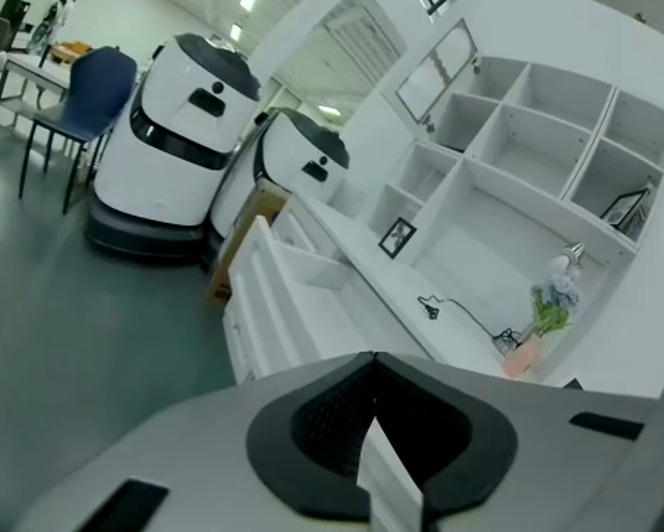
the point at (524, 279) distance to camera (inches) = 26.2
farther from lens, the point at (267, 260) or the point at (282, 62) = point at (282, 62)
the point at (340, 207) z distance from camera (inches) = 60.4
